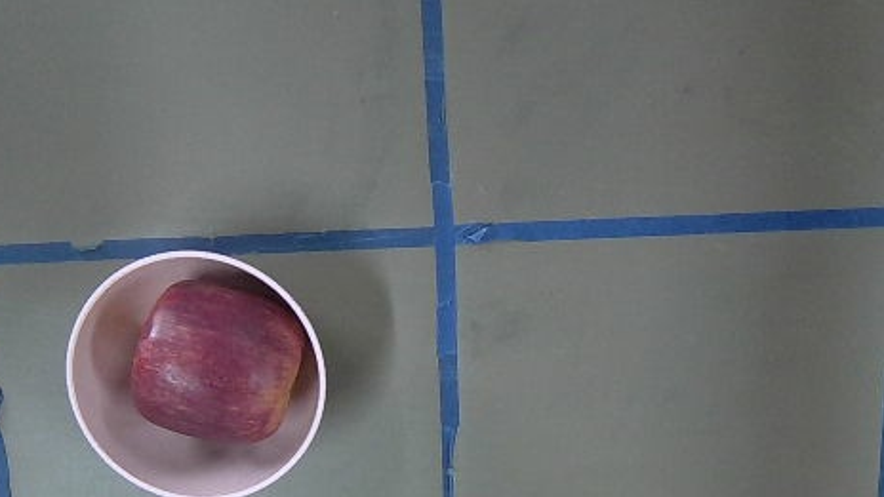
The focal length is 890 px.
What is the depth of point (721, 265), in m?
0.452
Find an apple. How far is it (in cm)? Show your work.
Pixel: (221, 349)
Opposite edges: (140, 340), (291, 385)
Size in the image = sqrt((291 - 140)^2 + (385 - 340)^2) = 158 px
Physical size ≈ 7.0 cm
Distance from the camera = focal length * physical size / size in the image = 890 * 7.0 / 158 = 39.4 cm
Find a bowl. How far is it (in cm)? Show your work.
Pixel: (180, 467)
Opposite edges: (67, 377), (324, 377)
Size in the image = 324 - 67 = 257 px
Physical size ≈ 11.7 cm
Distance from the camera = focal length * physical size / size in the image = 890 * 11.7 / 257 = 40.5 cm
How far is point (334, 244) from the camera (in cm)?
44.9
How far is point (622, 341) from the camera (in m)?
0.460
